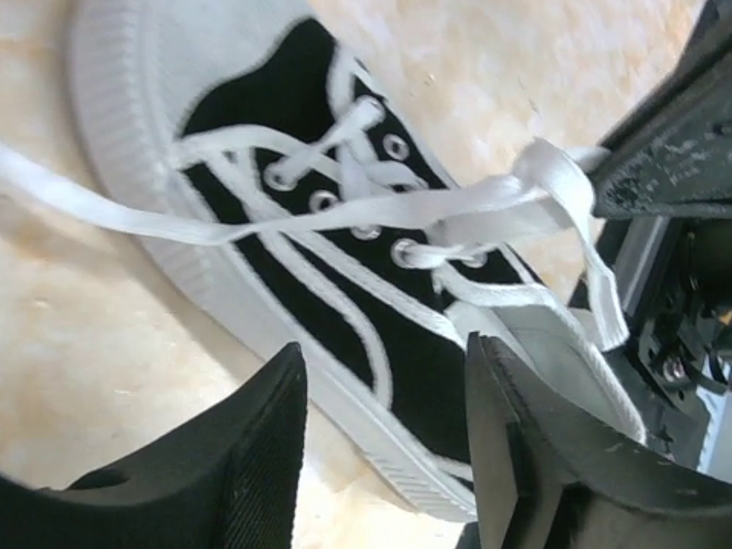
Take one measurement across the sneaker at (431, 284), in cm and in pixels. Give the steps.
Physical size ≈ 23.2 cm
Endpoints: (74, 21), (643, 440)
Apparent size = √((643 − 74)² + (440 − 21)²) = 707 px
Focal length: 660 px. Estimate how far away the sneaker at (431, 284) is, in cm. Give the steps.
Distance = focal length × physical size ÷ apparent size = 660 × 23.2 ÷ 707 = 21.7 cm
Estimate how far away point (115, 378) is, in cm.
20.8
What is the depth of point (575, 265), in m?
0.373
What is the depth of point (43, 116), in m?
0.204
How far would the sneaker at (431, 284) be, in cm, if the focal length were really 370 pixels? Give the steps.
Distance = focal length × physical size ÷ apparent size = 370 × 23.2 ÷ 707 = 12.1 cm
